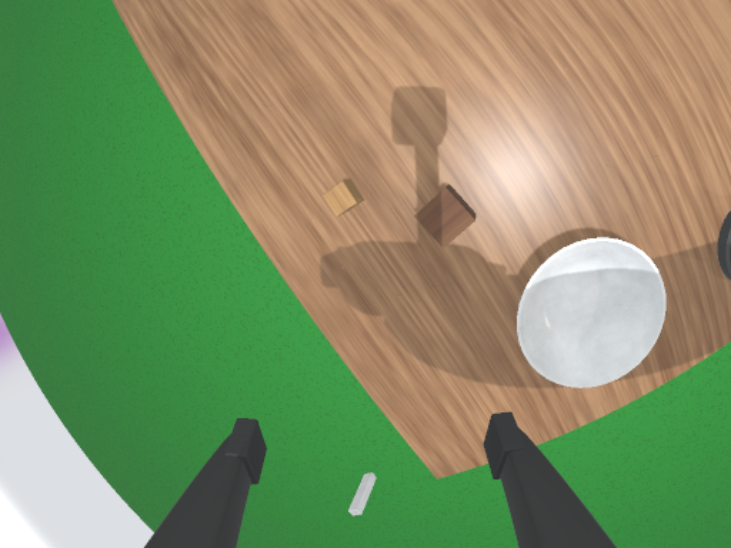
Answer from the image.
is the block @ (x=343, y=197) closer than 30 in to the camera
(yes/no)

yes

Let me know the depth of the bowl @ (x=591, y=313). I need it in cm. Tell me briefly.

Relative to the camera, the bowl @ (x=591, y=313) sits at a depth of 32.1 cm.

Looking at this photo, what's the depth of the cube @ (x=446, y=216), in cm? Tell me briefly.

The cube @ (x=446, y=216) is at a depth of 30.6 cm.

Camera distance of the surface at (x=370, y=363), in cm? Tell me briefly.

The surface at (x=370, y=363) sits 41.9 cm from the camera.

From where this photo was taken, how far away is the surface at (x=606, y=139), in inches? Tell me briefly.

In camera coordinates, the surface at (x=606, y=139) has a depth of 10.7 in.

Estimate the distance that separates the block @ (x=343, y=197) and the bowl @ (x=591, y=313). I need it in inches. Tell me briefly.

From the block @ (x=343, y=197) to the bowl @ (x=591, y=313) it is 10.6 in.

